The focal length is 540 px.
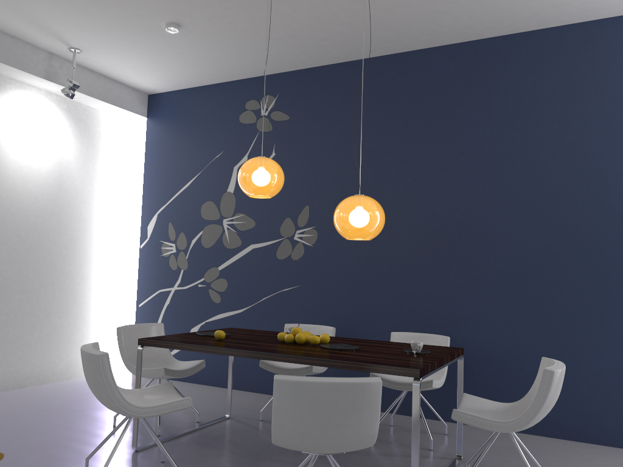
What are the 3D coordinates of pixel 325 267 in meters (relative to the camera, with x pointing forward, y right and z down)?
(5.52, 0.14, 0.35)

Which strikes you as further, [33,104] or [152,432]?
[33,104]

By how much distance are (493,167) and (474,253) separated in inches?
31.0

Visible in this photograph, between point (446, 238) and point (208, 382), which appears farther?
point (208, 382)

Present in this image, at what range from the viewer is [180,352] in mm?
6276

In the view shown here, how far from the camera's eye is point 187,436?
417 cm

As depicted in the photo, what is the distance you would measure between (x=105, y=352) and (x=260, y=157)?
1.81m

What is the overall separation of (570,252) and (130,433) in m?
3.84

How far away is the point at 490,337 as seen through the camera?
4.73 meters

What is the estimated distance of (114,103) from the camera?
6380mm

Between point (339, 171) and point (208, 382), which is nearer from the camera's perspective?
point (339, 171)

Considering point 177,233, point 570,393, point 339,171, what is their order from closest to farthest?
point 570,393 → point 339,171 → point 177,233

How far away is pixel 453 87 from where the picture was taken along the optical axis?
5.07 m

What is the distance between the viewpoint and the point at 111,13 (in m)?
4.73

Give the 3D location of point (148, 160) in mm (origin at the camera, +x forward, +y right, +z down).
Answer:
(6769, -2042, -912)

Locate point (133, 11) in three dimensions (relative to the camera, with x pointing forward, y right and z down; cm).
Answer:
(467, -154, -192)

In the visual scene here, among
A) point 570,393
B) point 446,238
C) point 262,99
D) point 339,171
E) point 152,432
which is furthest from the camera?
point 262,99

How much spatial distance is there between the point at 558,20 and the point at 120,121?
5.08 m

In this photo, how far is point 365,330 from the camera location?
526 cm

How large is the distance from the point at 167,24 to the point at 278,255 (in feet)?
8.18

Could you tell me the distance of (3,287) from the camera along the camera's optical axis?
547 cm

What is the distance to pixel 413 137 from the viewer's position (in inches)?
205

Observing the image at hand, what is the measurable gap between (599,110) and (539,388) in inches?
105
